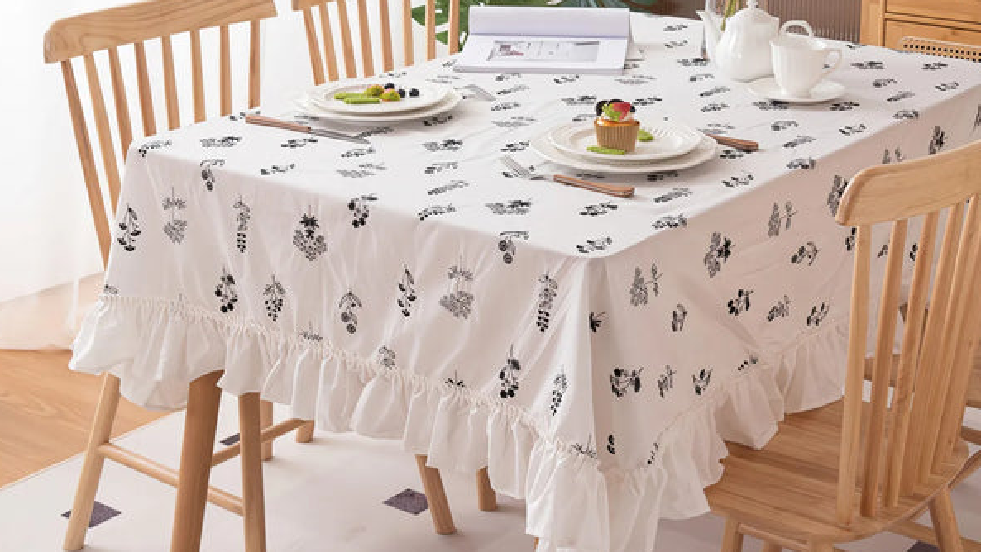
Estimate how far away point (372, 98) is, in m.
2.414
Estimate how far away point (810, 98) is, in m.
2.479
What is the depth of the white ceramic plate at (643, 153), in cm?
219.3
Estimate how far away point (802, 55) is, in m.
2.428
